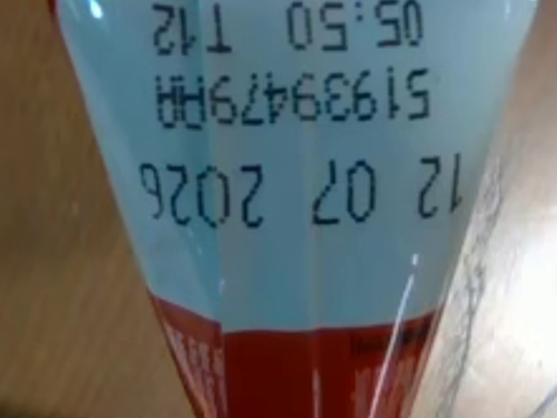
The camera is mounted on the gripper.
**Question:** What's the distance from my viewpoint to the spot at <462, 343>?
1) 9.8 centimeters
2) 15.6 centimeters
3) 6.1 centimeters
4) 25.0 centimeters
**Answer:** 4

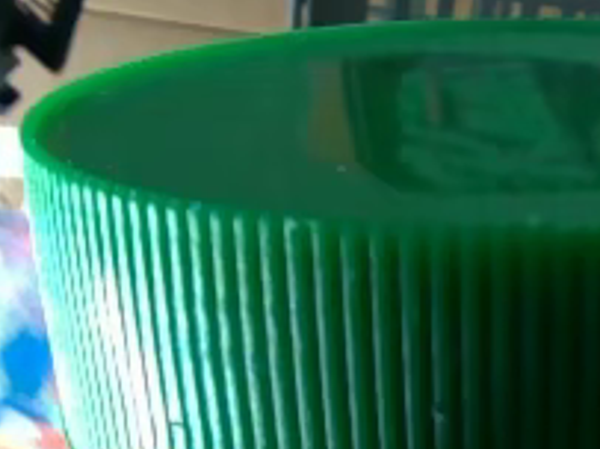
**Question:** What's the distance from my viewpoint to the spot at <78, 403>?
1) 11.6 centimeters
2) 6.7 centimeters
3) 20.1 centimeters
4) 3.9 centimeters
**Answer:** 2

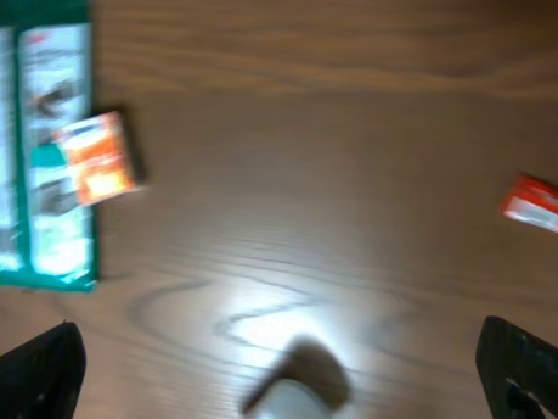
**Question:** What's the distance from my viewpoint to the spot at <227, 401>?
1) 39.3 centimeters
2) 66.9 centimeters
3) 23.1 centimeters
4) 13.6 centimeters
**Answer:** 1

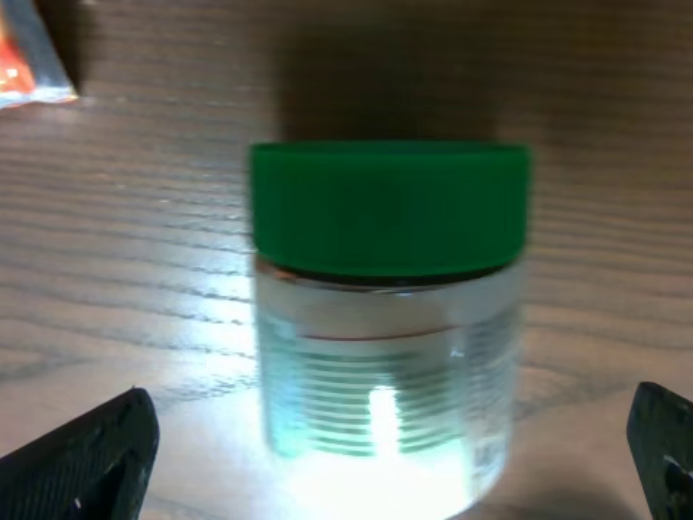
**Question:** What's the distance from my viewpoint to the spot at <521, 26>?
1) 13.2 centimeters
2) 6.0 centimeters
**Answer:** 1

